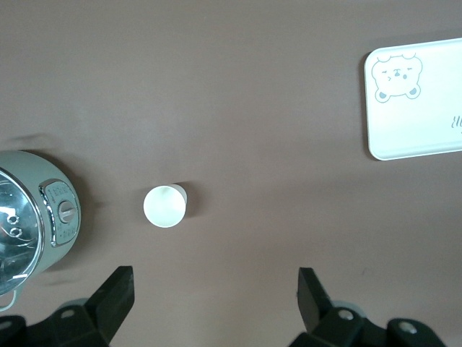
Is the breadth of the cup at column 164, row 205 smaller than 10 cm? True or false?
true

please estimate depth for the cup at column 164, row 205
50.9 cm

